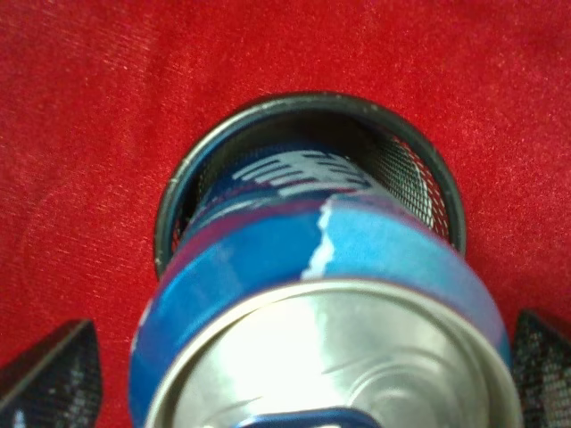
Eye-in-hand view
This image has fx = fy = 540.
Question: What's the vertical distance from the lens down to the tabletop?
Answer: 0.244 m

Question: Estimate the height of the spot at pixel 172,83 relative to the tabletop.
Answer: 0.000 m

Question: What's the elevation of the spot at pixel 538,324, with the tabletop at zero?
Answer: 0.154 m

